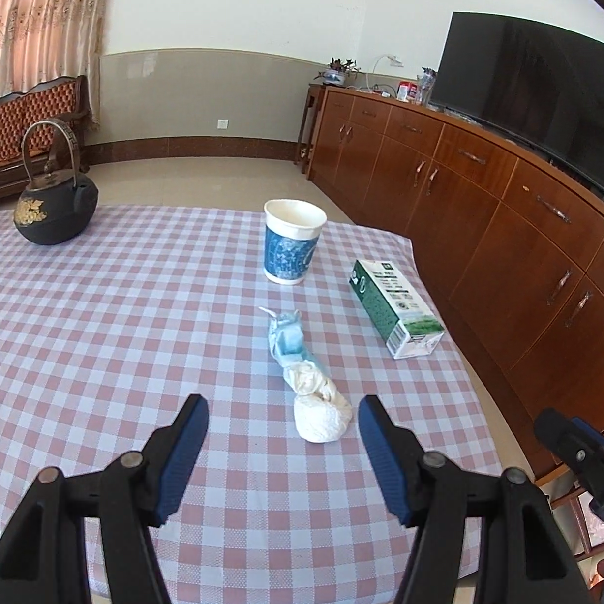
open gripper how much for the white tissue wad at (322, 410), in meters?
Looks like 0.038 meters.
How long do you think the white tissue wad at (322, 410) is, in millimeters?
62 millimeters, roughly.
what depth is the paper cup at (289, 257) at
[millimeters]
Estimated at 320 millimeters.
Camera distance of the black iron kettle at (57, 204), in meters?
0.305 meters, roughly.
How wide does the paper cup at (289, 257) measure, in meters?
About 0.056 meters.
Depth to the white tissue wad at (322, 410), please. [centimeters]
Looks like 20.8 centimeters.
